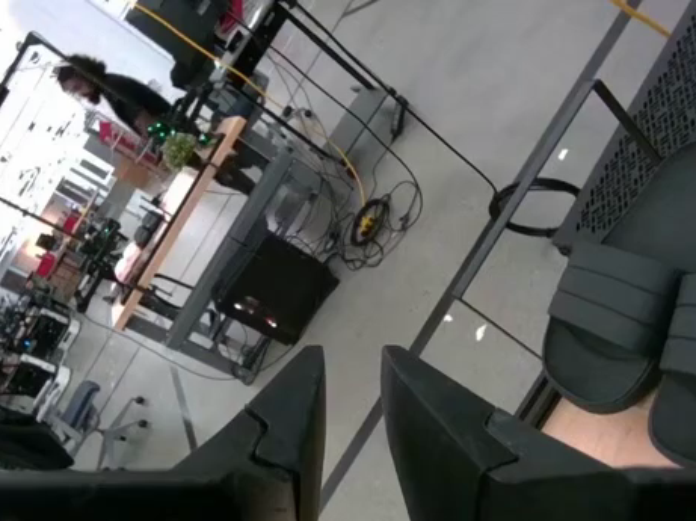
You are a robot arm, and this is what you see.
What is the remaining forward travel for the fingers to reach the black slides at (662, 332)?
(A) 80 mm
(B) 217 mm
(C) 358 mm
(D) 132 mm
(B)
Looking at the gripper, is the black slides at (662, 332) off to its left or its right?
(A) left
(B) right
(B)
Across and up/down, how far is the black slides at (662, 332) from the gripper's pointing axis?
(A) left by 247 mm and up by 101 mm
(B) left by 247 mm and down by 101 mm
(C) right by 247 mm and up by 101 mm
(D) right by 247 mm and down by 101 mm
(D)
